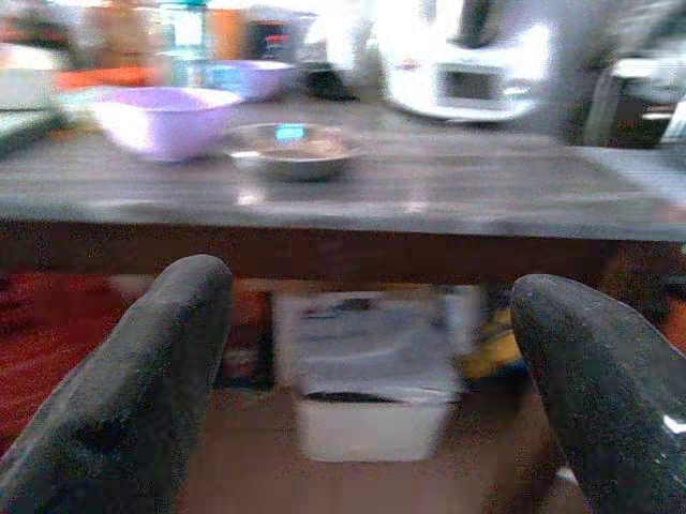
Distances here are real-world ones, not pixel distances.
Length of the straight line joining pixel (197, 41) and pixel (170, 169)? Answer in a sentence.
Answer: The direct distance between pixel (197, 41) and pixel (170, 169) works out to 11.5 in.
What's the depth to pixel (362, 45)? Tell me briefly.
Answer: By my estimate, pixel (362, 45) is 32.4 in from the camera.
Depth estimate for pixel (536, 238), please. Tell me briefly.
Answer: By my estimate, pixel (536, 238) is 14.8 in from the camera.
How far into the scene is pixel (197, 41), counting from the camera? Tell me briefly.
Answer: From the lens, pixel (197, 41) is about 23.9 in away.
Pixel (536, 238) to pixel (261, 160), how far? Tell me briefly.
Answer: The distance from pixel (536, 238) to pixel (261, 160) is 10.0 in.
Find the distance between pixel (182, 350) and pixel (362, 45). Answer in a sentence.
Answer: Measured point to point, pixel (182, 350) and pixel (362, 45) are 34.0 in apart.
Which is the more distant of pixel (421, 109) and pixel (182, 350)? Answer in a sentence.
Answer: Depth comparison of pixel (421, 109) and pixel (182, 350): the farther is pixel (421, 109).
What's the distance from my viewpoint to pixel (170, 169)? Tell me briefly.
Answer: From the lens, pixel (170, 169) is about 16.5 in away.
